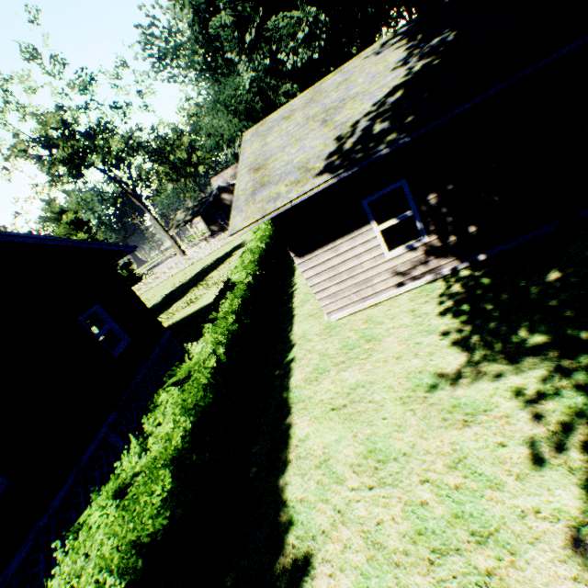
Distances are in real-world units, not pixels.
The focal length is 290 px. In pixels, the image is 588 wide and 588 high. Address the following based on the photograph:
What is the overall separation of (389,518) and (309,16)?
59.2 ft

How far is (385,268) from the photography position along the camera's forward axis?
747 centimetres

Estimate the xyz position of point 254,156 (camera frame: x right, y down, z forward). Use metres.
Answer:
(-1.17, -4.00, 8.57)

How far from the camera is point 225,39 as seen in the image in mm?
17125

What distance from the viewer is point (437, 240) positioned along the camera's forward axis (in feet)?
23.1

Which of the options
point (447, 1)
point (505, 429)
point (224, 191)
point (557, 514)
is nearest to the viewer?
point (557, 514)

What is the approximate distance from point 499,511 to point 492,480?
33 centimetres

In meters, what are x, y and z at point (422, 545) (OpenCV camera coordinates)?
(1.45, 2.84, 3.32)

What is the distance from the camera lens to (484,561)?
9.74ft

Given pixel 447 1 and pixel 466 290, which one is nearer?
pixel 466 290

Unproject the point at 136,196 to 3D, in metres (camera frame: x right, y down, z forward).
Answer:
(-18.86, -11.71, 35.19)

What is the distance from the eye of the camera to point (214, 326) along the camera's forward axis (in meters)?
7.86

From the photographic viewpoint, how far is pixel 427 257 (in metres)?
7.24

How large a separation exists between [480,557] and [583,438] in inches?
70.5

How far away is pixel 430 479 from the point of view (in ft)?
12.6

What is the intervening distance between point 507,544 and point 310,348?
5196 mm

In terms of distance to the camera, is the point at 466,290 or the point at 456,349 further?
the point at 466,290

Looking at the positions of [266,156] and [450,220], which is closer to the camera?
[450,220]

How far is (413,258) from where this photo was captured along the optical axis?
23.9 feet

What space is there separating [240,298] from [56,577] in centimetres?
687

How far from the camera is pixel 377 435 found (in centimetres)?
471

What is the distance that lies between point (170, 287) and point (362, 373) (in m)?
28.6

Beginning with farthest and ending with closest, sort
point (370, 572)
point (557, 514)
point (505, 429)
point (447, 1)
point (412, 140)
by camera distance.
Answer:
point (447, 1) → point (412, 140) → point (505, 429) → point (370, 572) → point (557, 514)
